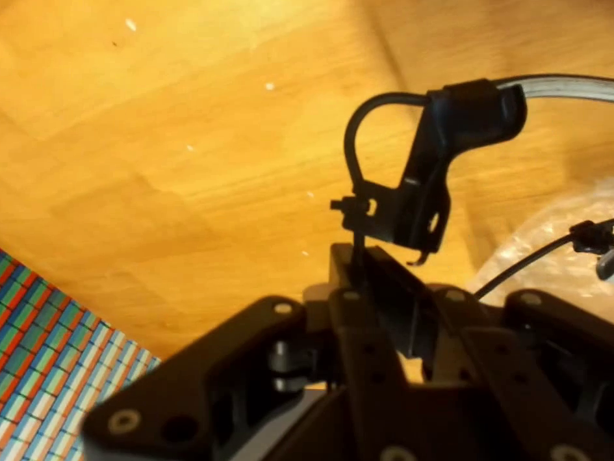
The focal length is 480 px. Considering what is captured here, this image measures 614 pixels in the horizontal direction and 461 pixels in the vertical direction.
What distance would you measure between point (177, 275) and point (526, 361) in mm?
441

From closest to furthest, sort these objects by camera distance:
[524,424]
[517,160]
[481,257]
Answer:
[524,424]
[517,160]
[481,257]

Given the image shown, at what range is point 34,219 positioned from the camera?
47.6 centimetres

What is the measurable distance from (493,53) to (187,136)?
7.81 inches

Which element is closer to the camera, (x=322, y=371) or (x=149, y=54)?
(x=322, y=371)

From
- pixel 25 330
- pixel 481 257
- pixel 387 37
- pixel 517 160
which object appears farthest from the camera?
pixel 25 330

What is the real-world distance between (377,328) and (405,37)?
0.179 meters

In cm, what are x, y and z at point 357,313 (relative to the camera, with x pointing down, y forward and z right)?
(2.0, 11.8, 1.2)

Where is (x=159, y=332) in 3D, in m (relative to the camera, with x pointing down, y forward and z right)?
(0.139, 0.638, -0.200)

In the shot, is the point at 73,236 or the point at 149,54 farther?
the point at 73,236

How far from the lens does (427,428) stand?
80 mm

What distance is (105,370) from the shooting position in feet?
3.243

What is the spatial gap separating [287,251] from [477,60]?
0.224 metres

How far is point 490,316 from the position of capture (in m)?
0.119

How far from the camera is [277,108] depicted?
0.958 feet

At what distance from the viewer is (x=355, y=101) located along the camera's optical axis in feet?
0.904

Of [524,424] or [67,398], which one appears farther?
[67,398]

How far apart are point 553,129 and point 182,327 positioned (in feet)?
1.592

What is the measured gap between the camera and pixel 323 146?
308 mm

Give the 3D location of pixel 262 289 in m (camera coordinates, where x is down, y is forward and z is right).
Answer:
(0.059, 0.476, -0.045)

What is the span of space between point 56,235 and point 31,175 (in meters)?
0.096

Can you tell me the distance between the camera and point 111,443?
7.6 centimetres

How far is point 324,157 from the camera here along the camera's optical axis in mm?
315
